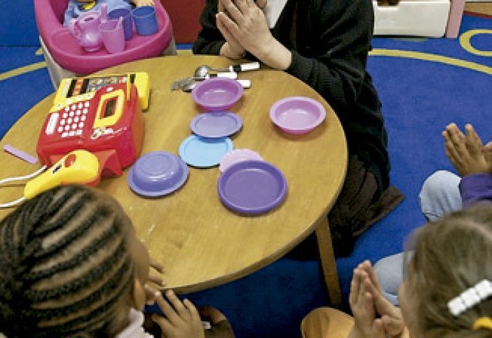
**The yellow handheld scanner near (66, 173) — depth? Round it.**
Maybe 174 centimetres.

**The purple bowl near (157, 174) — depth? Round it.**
Maybe 180 centimetres.

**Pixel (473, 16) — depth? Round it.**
Maybe 330 centimetres.

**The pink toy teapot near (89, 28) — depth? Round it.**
Maybe 247 centimetres.

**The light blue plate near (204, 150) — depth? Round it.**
Maybe 188 centimetres.

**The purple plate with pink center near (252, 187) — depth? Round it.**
Maybe 178 centimetres.

